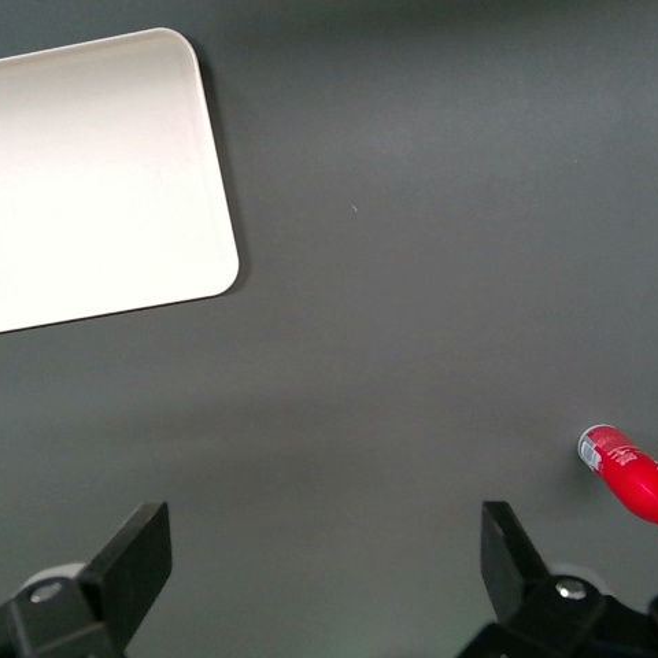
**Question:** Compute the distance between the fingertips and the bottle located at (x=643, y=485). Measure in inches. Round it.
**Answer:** 17 inches.

